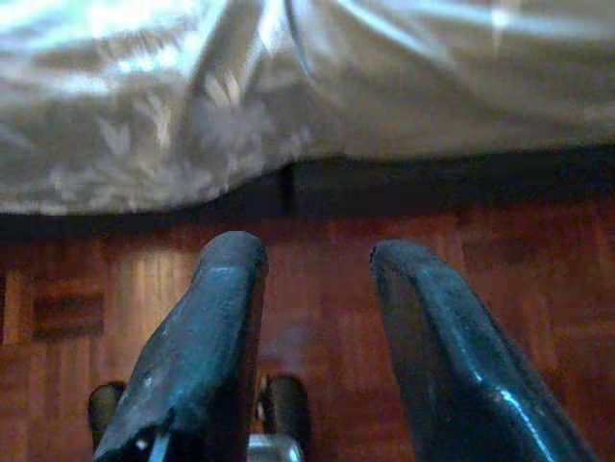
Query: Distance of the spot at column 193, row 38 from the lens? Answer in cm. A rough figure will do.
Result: 28 centimeters
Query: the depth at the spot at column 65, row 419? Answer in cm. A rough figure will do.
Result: 65 centimeters
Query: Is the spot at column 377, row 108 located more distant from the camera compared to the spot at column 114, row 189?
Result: No
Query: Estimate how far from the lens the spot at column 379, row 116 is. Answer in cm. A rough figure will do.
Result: 36 centimeters
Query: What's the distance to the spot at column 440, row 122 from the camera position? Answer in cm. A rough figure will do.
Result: 38 centimeters
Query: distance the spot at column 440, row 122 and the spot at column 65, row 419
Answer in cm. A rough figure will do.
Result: 74 centimeters
